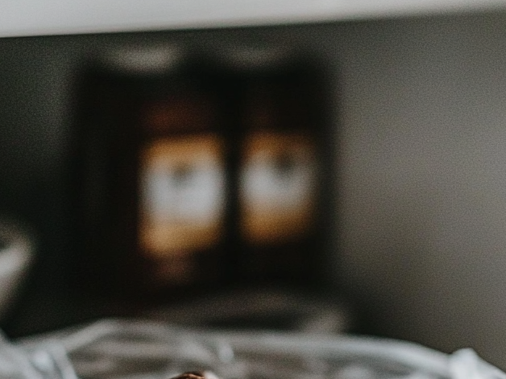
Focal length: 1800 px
Depth to the jar label at pixel (x=182, y=195), please.
(a) 4.16 m
(b) 0.89 m
(c) 1.93 m
Answer:
(b) 0.89 m
How far into the scene is pixel (x=203, y=269), counting from the camera?
(a) 5.98 m
(b) 3.21 m
(c) 0.92 m
(d) 1.72 m
Answer:
(c) 0.92 m
Depth reading at the dark jar at pixel (x=150, y=179)?
(a) 0.88 m
(b) 0.59 m
Answer:
(a) 0.88 m
How far would I have to move to get from pixel (x=198, y=189) to the dark jar at pixel (x=150, y=179) in a straight line?
(a) 0.01 m
(b) 0.03 m
Answer:
(b) 0.03 m
At what distance from the camera does pixel (x=308, y=150) appear?
(a) 0.92 m
(b) 0.55 m
Answer:
(a) 0.92 m
Pixel (x=198, y=189) — depth?
(a) 3.93 m
(b) 0.90 m
(c) 1.88 m
(d) 8.22 m
Answer:
(b) 0.90 m
How far does pixel (x=312, y=159) lie from the point of view of this shot?
(a) 0.51 m
(b) 1.68 m
(c) 0.92 m
Answer:
(c) 0.92 m
